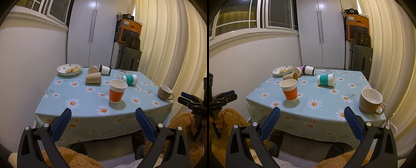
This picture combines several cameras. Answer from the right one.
(1) Find the depth of the black-rimmed white cup at 309,69.
Solution: 0.572 metres
(2) Find the depth of the spot at 257,81.
Solution: 0.768 metres
(3) Find the depth of the orange-banded paper cup at 290,89.
Solution: 0.317 metres
(4) Find the depth of the teal-banded cup at 326,80.
Solution: 0.418 metres
(5) Find the depth of the spot at 333,34.
Solution: 1.345 metres
(6) Find the depth of the spot at 315,59.
Solution: 1.757 metres
(7) How far from the camera would you say the spot at 331,126 is?
Solution: 0.270 metres
